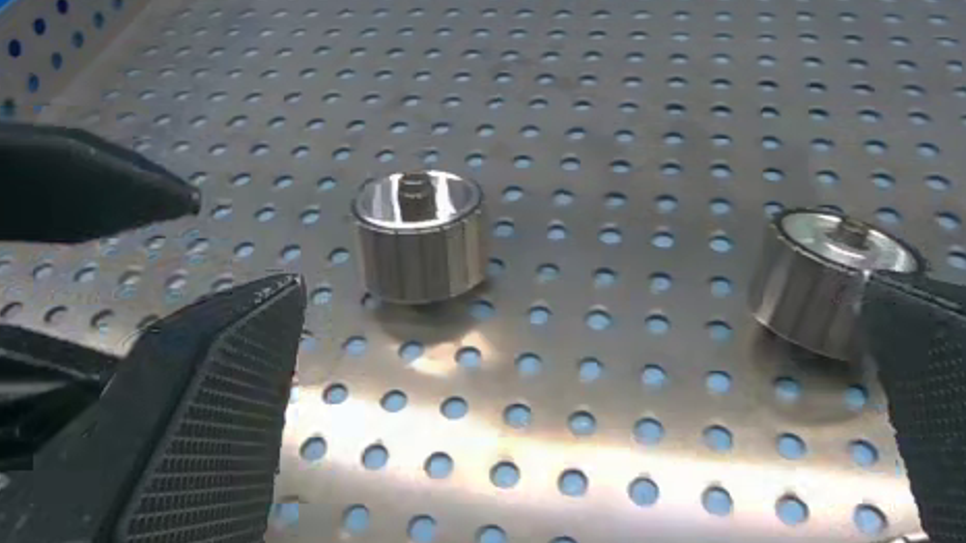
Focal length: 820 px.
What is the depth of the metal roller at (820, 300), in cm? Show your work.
True span ≈ 3.4 cm
Endpoints: (800, 345), (858, 219)
Apparent span = √((858 − 800)² + (345 − 219)²) = 139 px
Distance from the camera = focal length × true span / apparent span = 820 × 3.4 / 139 = 20.1 cm
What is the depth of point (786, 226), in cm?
19.7
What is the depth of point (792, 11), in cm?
31.5
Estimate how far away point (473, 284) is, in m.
0.223
